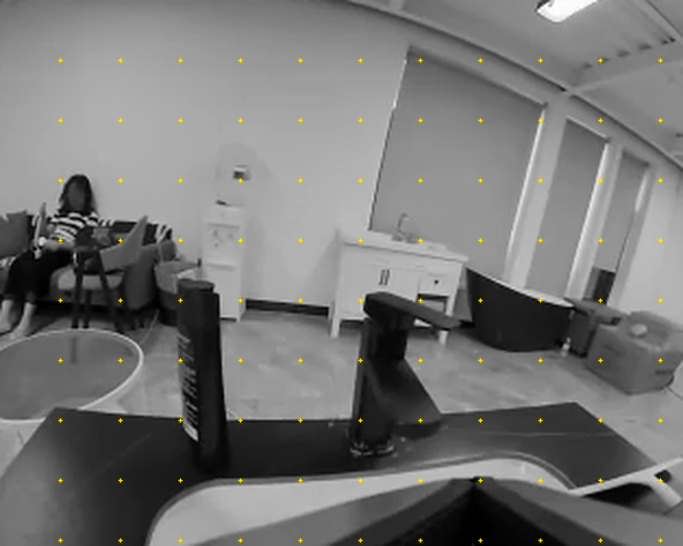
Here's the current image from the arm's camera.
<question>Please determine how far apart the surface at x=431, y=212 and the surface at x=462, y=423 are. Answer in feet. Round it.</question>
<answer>9ft</answer>
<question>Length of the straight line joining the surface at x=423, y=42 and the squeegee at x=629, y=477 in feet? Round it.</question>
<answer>11ft</answer>
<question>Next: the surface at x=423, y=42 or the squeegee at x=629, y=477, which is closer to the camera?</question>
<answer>the squeegee at x=629, y=477</answer>
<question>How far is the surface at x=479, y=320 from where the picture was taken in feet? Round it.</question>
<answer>9ft</answer>
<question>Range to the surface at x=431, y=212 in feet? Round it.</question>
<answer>10ft</answer>
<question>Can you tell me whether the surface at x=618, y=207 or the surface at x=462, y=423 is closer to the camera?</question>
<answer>the surface at x=462, y=423</answer>
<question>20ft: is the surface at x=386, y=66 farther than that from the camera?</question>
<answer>no</answer>
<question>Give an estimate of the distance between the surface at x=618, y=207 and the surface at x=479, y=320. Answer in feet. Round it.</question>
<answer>8ft</answer>
